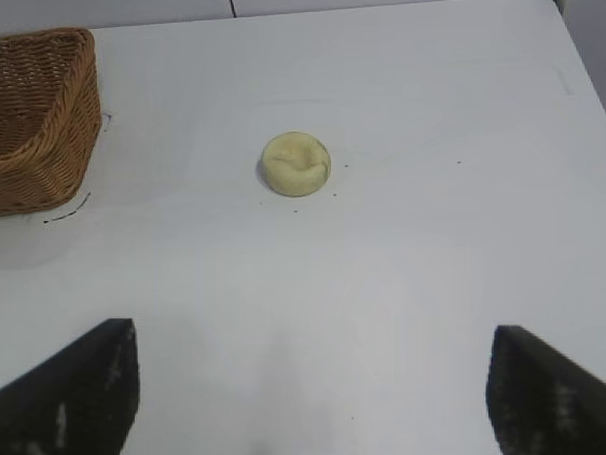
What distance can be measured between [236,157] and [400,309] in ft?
0.75

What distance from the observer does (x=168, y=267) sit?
0.45 metres

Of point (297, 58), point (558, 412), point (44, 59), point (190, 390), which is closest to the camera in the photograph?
point (558, 412)

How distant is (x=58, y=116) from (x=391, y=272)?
0.989 feet

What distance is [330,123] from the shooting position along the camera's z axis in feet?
1.83

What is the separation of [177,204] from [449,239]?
0.788 ft

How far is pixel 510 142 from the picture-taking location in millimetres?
513

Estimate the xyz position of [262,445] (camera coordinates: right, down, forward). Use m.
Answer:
(-0.025, 0.136, 0.349)

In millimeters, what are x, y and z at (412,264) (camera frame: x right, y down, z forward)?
(85, 29, 431)

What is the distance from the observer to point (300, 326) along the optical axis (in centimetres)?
40.4

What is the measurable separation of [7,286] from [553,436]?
459 mm

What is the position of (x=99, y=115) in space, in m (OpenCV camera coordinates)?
(-0.207, -0.114, 0.570)

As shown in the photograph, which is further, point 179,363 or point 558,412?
point 179,363

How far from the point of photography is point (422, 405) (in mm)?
355

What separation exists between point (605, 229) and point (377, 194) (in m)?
0.18

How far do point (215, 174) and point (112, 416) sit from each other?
427mm

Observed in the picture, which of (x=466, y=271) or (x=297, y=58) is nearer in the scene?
(x=466, y=271)

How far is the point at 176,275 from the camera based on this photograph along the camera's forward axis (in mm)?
448

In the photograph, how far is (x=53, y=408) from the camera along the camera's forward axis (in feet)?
0.28

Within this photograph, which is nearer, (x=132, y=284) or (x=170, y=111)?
(x=132, y=284)

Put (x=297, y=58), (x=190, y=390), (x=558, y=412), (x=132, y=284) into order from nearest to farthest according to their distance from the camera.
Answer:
(x=558, y=412) < (x=190, y=390) < (x=132, y=284) < (x=297, y=58)

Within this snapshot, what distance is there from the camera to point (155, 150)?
0.56 meters

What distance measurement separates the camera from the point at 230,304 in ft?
1.39
